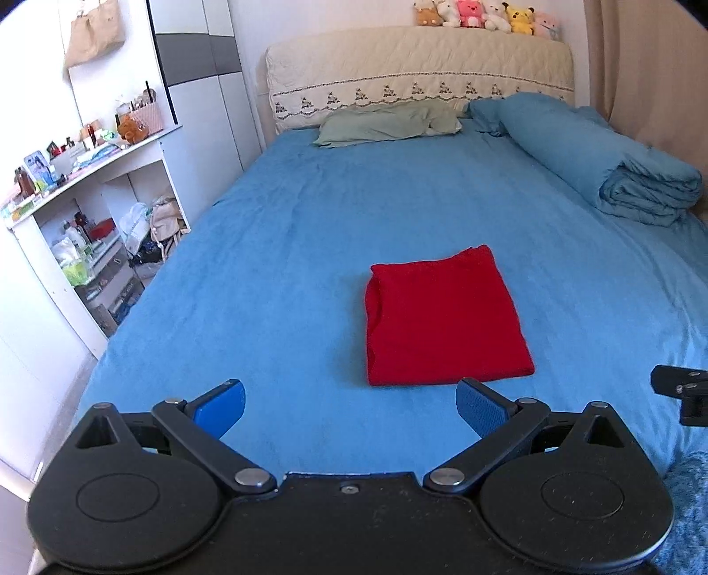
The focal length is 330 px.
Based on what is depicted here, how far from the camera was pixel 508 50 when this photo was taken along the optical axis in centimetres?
124.1

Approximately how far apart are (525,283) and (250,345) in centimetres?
47.1

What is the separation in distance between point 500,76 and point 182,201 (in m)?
1.730

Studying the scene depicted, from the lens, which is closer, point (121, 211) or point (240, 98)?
point (121, 211)

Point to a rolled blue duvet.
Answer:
(619,168)

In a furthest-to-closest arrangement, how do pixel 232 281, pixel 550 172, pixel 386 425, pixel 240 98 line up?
pixel 240 98, pixel 550 172, pixel 232 281, pixel 386 425

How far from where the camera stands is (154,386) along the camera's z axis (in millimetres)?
445

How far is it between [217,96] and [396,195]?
1.273 meters

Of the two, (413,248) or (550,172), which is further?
(550,172)

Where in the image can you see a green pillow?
[389,123]

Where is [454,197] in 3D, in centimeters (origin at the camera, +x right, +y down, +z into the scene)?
(27.7, -28.7, 80.6)

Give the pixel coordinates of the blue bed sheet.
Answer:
(309,247)

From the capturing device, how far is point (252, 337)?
50.1 centimetres

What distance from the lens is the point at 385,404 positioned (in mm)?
385

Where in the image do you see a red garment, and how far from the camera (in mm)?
(444,316), 456 mm

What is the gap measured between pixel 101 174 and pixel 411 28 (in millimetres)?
1665

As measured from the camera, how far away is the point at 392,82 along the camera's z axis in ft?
4.809

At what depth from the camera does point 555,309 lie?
17.95 inches

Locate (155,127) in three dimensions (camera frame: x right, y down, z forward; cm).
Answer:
(-75.9, -69.6, 97.5)

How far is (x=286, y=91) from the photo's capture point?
1557 mm

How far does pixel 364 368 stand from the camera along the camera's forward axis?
16.93 inches
